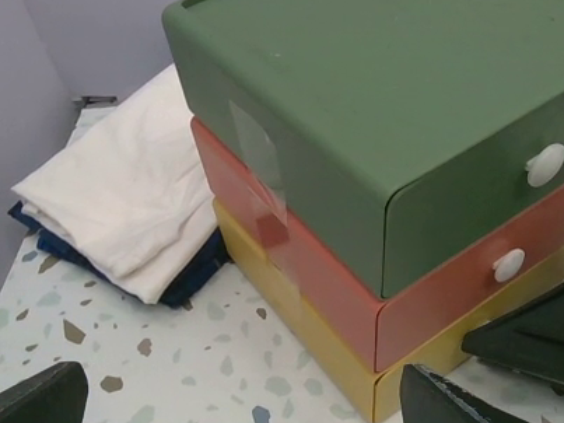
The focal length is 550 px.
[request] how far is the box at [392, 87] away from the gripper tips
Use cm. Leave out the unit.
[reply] 16.1
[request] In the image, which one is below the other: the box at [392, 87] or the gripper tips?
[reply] the gripper tips
